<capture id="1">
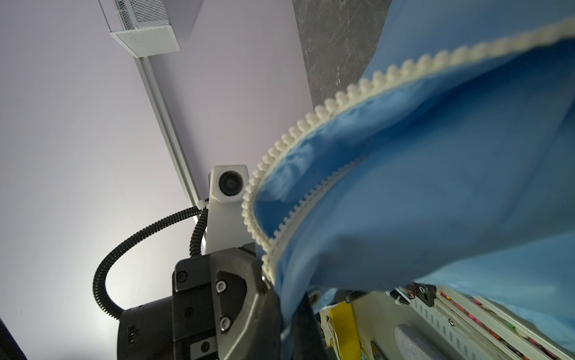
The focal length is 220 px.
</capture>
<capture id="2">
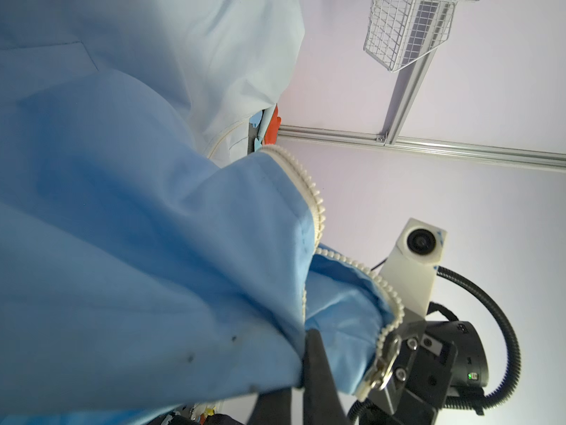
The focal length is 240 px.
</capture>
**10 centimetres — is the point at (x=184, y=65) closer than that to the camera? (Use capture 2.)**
Nope.

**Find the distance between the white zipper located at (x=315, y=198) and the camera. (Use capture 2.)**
About 11.7 centimetres.

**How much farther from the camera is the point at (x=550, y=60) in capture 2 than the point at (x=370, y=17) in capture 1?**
15.0 centimetres.

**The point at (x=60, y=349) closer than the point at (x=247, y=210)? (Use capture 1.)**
Nope.

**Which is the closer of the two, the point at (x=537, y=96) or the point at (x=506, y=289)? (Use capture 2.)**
The point at (x=537, y=96).

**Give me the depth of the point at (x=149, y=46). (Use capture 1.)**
About 44.7 centimetres.

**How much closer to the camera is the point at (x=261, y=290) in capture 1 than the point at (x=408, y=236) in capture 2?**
8.7 centimetres.

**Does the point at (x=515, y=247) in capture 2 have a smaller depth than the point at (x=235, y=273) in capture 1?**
Nope.

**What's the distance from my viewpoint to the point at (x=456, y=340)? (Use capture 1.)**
About 34.3 centimetres.

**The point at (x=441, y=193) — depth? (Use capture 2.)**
About 73.6 centimetres.

